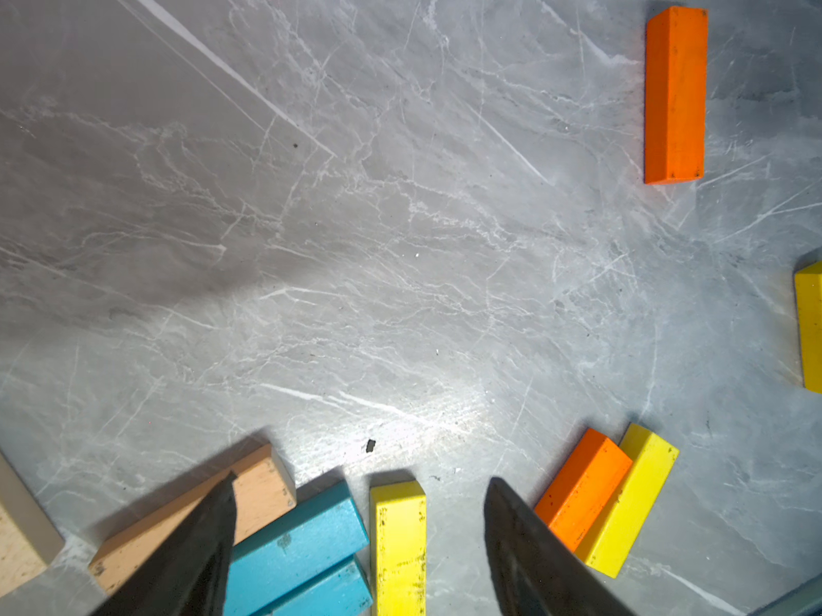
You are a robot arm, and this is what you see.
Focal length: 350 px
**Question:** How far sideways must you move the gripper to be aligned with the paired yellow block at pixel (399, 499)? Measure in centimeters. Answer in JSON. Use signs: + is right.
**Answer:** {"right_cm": 1.9}

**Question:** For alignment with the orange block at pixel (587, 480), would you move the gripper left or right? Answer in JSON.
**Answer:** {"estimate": "right"}

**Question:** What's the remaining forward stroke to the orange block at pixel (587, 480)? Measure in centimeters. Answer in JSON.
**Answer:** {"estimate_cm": 8.1}

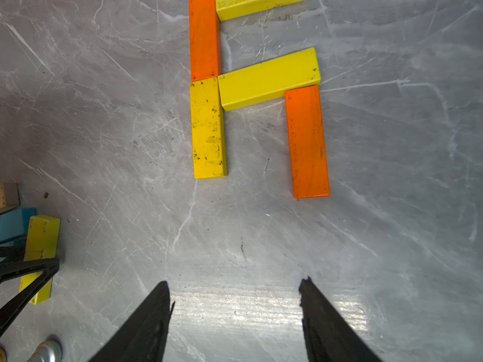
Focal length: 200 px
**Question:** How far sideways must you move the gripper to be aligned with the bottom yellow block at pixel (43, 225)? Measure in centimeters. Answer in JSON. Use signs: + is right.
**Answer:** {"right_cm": -22.3}

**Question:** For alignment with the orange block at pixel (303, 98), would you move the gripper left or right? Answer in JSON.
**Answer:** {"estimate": "right"}

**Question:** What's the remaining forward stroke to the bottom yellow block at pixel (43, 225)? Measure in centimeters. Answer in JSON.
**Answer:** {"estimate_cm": 12.1}

